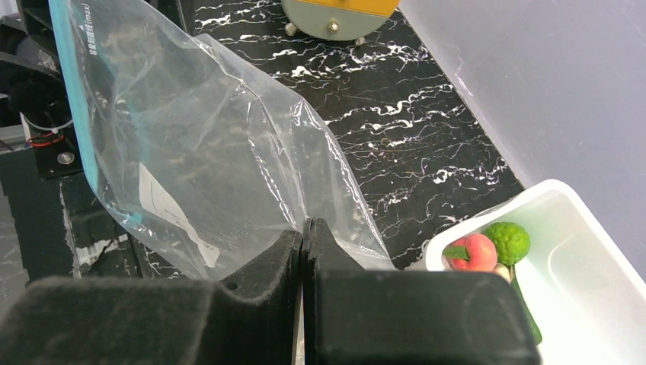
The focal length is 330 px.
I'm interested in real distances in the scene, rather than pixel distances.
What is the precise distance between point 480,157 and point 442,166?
103 mm

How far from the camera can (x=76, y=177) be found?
0.465 meters

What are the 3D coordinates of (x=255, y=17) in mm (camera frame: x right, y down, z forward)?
(-142, -352, 686)

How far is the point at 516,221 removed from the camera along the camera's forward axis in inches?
22.61

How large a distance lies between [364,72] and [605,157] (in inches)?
18.38

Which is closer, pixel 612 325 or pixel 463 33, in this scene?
pixel 612 325

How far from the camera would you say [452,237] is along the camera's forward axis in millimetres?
417

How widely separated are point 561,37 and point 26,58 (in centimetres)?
79.1

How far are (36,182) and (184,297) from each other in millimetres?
562

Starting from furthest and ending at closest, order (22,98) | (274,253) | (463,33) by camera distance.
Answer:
(463,33) > (22,98) > (274,253)

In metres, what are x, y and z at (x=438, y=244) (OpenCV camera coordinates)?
(0.142, 0.072, 0.406)

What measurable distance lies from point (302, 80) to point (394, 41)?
28.0 cm

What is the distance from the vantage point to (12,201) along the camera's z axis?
0.430 m

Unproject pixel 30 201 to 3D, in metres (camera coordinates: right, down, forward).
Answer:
(-0.390, 0.021, 0.435)

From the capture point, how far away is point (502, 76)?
0.685m

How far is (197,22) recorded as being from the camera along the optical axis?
0.641 meters

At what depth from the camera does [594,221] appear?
0.500 metres

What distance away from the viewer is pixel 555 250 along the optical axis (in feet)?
1.820

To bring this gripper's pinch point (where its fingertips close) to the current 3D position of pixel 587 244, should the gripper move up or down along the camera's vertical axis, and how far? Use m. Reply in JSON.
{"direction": "down", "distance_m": 0.074}

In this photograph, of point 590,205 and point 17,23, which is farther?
point 590,205

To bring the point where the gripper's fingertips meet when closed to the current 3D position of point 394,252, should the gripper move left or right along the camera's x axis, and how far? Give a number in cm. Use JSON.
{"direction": "right", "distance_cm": 12.5}

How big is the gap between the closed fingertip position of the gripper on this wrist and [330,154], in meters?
0.037

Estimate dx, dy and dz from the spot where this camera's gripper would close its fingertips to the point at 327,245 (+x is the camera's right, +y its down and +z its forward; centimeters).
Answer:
(0.9, 0.2, -4.4)

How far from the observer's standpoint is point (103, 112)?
0.159 metres

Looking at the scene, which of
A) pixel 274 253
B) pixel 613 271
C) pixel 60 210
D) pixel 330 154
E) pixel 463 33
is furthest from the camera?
pixel 463 33

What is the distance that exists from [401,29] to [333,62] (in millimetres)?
238

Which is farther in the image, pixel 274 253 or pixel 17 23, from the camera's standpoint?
pixel 17 23
